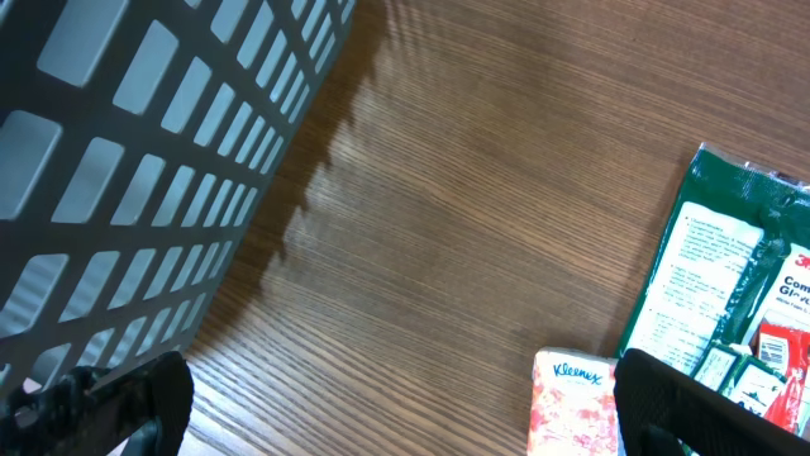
[INFO] the red packet at (x=782, y=342) L/R of the gripper: Right.
[INFO] fingertip approach distance the red packet at (x=782, y=342): 137 millimeters.
